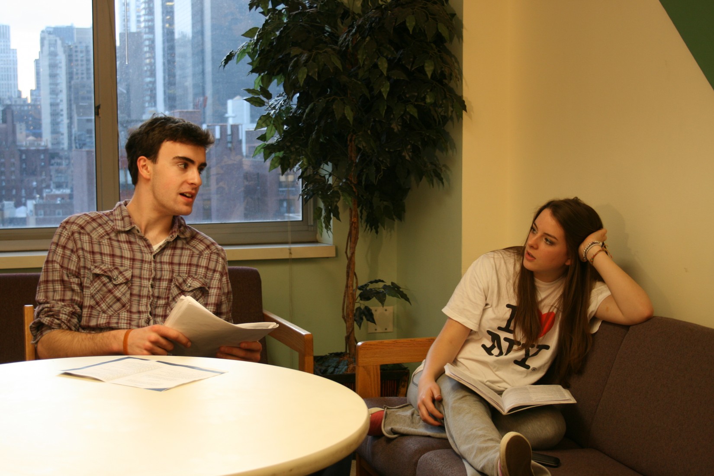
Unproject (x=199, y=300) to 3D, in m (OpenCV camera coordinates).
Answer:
(-0.49, 0.19, 1.88)

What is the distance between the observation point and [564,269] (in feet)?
6.29

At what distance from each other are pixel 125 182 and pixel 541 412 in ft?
7.30

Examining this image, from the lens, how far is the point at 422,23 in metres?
2.34

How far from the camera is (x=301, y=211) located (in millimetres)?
3285

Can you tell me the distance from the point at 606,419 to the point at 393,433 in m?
0.58

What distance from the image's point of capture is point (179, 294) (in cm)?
184

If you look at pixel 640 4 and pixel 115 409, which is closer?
pixel 115 409

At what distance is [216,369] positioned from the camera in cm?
134

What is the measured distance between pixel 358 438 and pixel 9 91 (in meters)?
2.66

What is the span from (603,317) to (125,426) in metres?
1.35

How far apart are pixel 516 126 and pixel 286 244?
1.34 m

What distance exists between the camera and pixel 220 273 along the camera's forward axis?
1.93 m

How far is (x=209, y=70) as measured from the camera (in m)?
3.07

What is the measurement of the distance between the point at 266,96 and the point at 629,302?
5.58 ft

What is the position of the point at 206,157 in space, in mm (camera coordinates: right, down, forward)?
(-751, -401, 3045)

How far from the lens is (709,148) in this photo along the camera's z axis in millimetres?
1599

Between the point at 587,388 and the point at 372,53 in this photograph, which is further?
the point at 372,53

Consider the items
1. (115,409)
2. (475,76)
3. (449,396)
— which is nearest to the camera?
(115,409)

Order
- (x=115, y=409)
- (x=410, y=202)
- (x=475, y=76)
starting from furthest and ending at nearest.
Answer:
(x=410, y=202) → (x=475, y=76) → (x=115, y=409)

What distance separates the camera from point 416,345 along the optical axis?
2.09 metres

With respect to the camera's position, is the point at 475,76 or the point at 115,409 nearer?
the point at 115,409

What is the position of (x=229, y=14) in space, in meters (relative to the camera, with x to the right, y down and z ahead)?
(-0.64, -1.13, 3.08)
